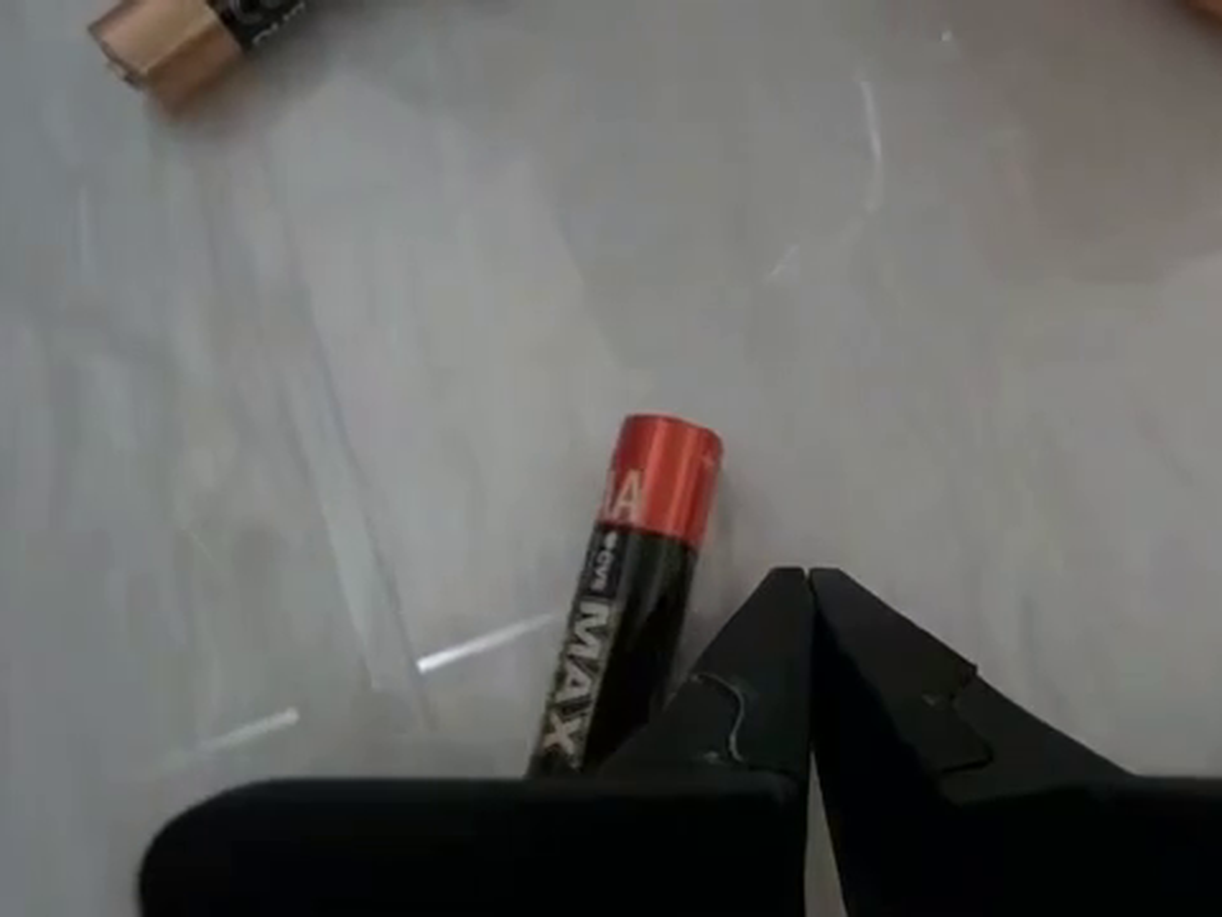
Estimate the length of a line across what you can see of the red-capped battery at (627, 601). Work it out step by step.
True size ≈ 1.4 cm
Edge pixels: (577, 588), (683, 616)
Size in the image = √((683 - 577)² + (616 - 588)²) = 110 px
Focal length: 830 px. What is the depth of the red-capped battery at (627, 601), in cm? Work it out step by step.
Depth = focal length × true size / size in the image = 830 × 1.4 / 110 = 10.6 cm
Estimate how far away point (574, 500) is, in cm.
11.6
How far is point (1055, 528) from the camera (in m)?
0.116
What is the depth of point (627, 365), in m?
0.122
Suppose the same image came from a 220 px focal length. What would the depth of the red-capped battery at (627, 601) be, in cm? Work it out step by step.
Depth = focal length × true size / size in the image = 220 × 1.4 / 110 = 2.8 cm
